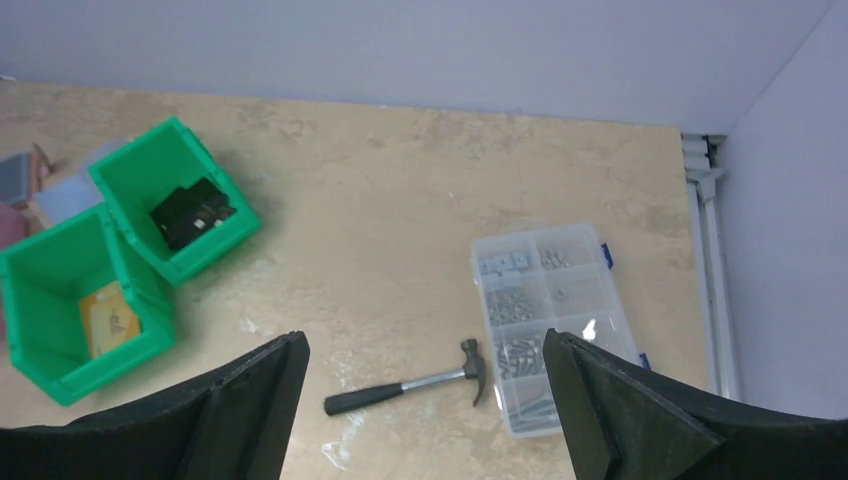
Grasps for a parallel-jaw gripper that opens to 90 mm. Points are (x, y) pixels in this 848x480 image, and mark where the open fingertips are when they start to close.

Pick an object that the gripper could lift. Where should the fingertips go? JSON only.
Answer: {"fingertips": [[405, 370], [408, 406]]}

